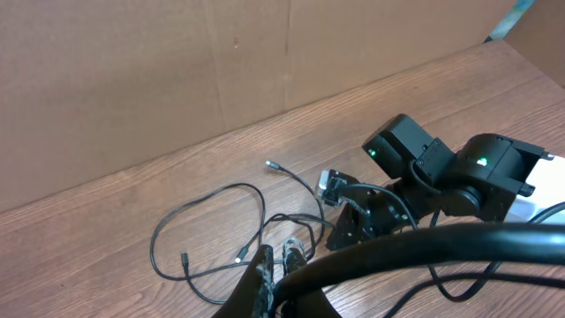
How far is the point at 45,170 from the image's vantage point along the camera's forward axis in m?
0.525

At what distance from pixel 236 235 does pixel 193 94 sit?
0.279 m

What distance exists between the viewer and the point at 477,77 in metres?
0.791

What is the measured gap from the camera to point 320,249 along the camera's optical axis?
0.546 metres

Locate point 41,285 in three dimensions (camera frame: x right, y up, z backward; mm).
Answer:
(-425, -222, -498)

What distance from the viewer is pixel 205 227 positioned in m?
0.559

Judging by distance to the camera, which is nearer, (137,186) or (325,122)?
(137,186)

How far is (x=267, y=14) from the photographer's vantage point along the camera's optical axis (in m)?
0.467

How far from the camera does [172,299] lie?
1.625 feet

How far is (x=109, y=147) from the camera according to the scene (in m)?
0.548

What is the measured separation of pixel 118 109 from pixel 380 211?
1.483 ft

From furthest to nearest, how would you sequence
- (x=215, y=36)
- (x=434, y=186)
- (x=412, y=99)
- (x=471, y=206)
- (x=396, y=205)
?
1. (x=412, y=99)
2. (x=215, y=36)
3. (x=396, y=205)
4. (x=434, y=186)
5. (x=471, y=206)

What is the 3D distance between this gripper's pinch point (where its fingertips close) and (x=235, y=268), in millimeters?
468

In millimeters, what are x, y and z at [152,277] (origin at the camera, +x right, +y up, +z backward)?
(-235, -212, -511)

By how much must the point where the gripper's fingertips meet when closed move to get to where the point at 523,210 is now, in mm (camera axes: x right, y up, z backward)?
(219, -13, -162)

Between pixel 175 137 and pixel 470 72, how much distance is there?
2.643 feet

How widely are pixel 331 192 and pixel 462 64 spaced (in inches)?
27.11

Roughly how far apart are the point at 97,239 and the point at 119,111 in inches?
9.82

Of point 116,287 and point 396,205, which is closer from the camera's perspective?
point 396,205

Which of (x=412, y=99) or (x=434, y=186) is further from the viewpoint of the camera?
(x=412, y=99)

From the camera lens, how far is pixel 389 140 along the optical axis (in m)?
0.343

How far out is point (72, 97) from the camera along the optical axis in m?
0.436

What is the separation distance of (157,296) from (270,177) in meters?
0.301

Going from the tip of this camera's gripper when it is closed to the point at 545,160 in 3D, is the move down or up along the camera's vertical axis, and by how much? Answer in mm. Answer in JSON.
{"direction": "up", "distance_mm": 33}

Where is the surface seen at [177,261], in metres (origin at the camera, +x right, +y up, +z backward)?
(-0.195, -0.188, -0.527)

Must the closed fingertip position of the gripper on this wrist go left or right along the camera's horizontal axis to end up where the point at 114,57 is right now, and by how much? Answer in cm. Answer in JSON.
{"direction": "left", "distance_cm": 24.6}

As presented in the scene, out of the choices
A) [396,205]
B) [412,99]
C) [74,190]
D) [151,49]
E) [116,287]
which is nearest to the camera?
[396,205]
